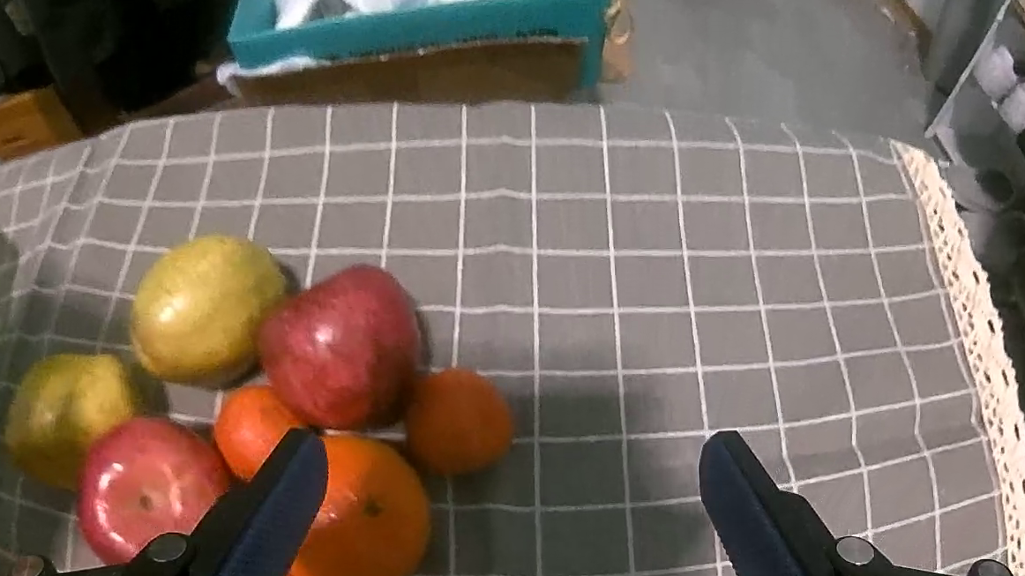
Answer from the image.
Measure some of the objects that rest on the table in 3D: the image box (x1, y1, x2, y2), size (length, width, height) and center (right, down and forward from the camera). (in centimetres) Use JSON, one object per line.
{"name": "red apple", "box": [258, 265, 422, 430], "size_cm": [6.4, 5.1, 6.8], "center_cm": [-6.5, 3.6, 22.2]}

